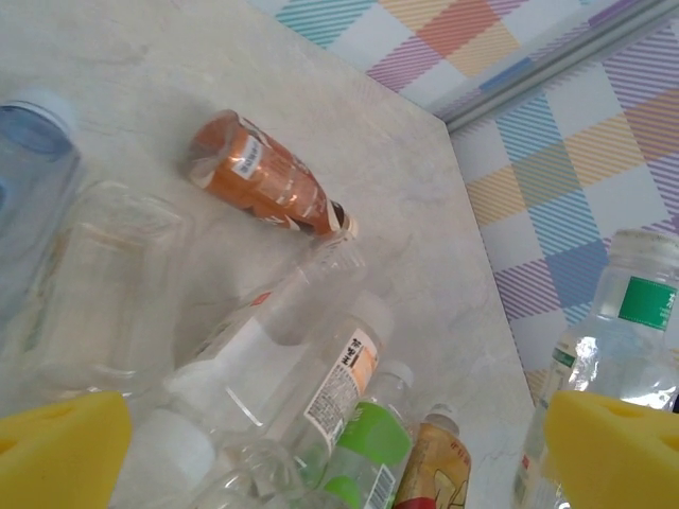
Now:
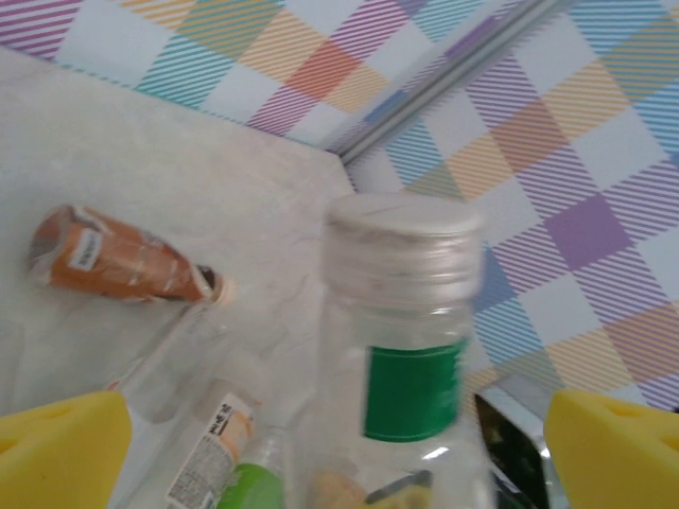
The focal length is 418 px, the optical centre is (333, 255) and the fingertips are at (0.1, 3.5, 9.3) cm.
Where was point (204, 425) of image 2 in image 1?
[337, 355]
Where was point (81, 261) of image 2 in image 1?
[242, 167]
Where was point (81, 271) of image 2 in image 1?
[240, 179]
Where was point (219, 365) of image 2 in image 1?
[350, 299]
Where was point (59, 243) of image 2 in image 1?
[224, 146]
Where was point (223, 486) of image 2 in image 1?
[349, 418]
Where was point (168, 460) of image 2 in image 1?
[304, 381]
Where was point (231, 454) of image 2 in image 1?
[359, 388]
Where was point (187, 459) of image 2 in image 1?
[323, 383]
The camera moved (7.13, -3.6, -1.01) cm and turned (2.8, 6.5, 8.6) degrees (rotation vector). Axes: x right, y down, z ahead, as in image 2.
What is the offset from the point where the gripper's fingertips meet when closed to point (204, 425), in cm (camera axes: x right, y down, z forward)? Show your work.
In image 1: (337, 355)
Lens distortion: small
With the camera's turn undone = (337, 355) rotated by (-2.8, -6.5, -8.6) degrees = (306, 379)
Shift in x = 306 - 204 = 102 px
Pixels from centre = 306 - 333 = -27 px
Depth = (focal length * move right - pixels from centre * move ahead) / shift = (418 * 7.13 - (-27) * (-1.01)) / 102 = (2980.34 - 27.27) / 102 = 2953.07 / 102 = 29.0 cm
Right of the camera: about -9.0 cm
Down from the camera: about 11.9 cm
Offset = (right, down, depth) - fingertips = (-9.0, 11.9, 29.0) - (0.1, 3.5, 9.3) = (-9.1, 8.4, 19.7) cm
Between the fingers? no
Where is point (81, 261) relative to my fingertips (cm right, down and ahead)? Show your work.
In image 1: (242, 167)
Lens distortion: small
With the camera's turn undone = (242, 167) rotated by (-2.8, -6.5, -8.6) degrees = (181, 204)
Shift in x = 181 - 81 = 100 px
Pixels from centre = 181 - 333 = -152 px
Depth = (focal length * move right - pixels from centre * move ahead) / shift = (418 * 7.13 - (-152) * (-1.01)) / 100 = (2980.34 - 153.52) / 100 = 2826.82 / 100 = 28.3 cm
Right of the camera: about -17.3 cm
Down from the camera: about 0.4 cm
Offset = (right, down, depth) - fingertips = (-17.3, 0.4, 28.3) - (0.1, 3.5, 9.3) = (-17.4, -3.1, 19.0) cm
Between the fingers? no
